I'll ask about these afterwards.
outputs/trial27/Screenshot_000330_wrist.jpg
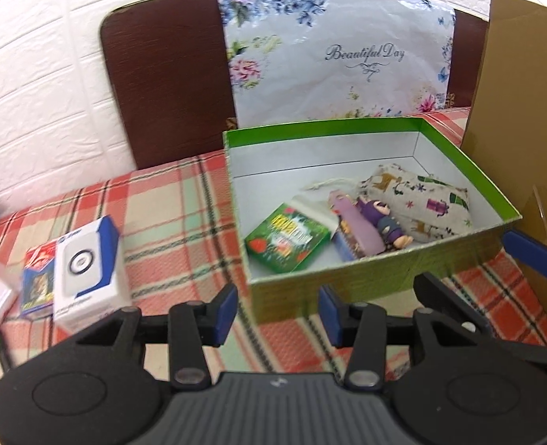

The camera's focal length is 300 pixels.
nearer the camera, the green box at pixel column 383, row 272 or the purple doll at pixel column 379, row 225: The green box.
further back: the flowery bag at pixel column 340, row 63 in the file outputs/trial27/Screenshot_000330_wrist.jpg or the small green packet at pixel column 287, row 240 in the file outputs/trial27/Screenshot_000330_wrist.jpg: The flowery bag.
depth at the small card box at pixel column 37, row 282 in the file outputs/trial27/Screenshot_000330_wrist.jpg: 23.7 cm.
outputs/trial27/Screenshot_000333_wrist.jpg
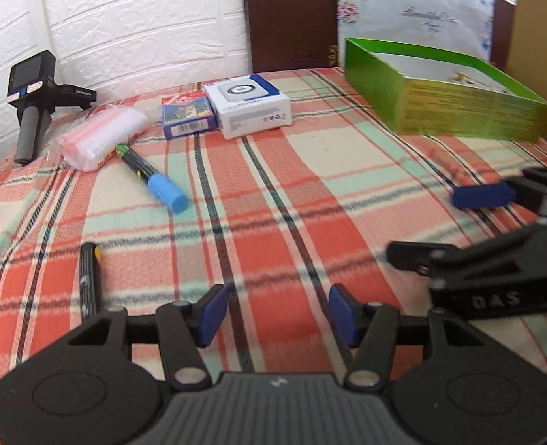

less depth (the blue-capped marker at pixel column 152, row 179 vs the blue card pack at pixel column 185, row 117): The blue-capped marker.
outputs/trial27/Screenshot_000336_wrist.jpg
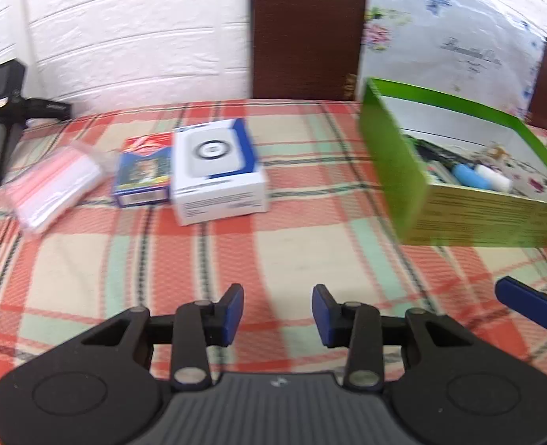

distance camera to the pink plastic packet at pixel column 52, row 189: 21.5 cm.
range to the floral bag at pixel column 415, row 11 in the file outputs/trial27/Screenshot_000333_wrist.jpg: 44.5 cm.
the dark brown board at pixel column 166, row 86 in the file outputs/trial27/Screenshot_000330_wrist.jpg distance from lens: 35.7 cm.
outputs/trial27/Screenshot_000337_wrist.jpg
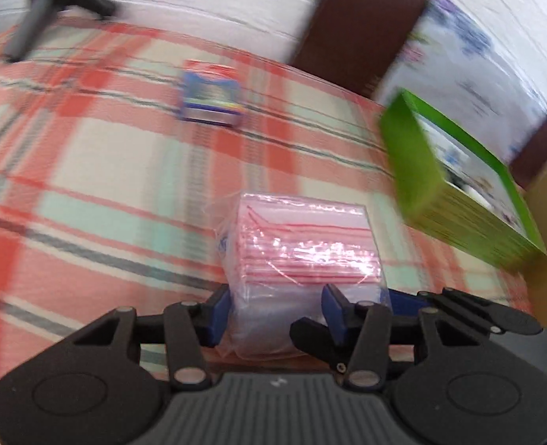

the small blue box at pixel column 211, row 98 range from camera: 24.8 cm.
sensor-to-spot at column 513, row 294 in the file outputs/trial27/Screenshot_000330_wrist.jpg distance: 22.4 cm.
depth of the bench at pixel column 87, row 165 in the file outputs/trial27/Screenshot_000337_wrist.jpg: 17.5 cm.
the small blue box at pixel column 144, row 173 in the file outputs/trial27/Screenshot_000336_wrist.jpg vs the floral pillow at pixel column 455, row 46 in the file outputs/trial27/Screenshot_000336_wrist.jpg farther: The floral pillow.
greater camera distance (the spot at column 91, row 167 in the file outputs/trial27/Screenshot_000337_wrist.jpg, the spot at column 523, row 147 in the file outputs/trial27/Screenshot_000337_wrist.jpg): The spot at column 523, row 147 in the file outputs/trial27/Screenshot_000337_wrist.jpg.
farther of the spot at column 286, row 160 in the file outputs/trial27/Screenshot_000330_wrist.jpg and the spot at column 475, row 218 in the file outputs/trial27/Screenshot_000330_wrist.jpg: The spot at column 286, row 160 in the file outputs/trial27/Screenshot_000330_wrist.jpg.
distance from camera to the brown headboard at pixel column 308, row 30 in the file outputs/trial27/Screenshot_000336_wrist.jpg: 35.7 cm.
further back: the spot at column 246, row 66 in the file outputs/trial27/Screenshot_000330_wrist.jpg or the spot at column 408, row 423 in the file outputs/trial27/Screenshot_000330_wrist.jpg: The spot at column 246, row 66 in the file outputs/trial27/Screenshot_000330_wrist.jpg.
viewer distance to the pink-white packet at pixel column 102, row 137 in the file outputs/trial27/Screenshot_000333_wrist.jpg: 26.5 cm.
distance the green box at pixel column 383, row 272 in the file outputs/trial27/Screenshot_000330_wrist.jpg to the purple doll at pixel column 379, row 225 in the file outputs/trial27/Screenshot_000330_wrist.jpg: 6.0 cm.
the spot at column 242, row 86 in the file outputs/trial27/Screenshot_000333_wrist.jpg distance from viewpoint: 31.8 cm.
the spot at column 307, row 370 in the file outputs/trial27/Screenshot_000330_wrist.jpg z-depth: 20.0 cm.
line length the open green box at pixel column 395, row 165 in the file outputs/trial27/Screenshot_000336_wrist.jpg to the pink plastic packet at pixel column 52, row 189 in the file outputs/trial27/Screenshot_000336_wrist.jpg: 31.0 cm.
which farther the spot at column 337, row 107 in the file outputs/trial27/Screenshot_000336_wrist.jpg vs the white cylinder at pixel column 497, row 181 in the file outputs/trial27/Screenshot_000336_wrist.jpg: The spot at column 337, row 107 in the file outputs/trial27/Screenshot_000336_wrist.jpg.
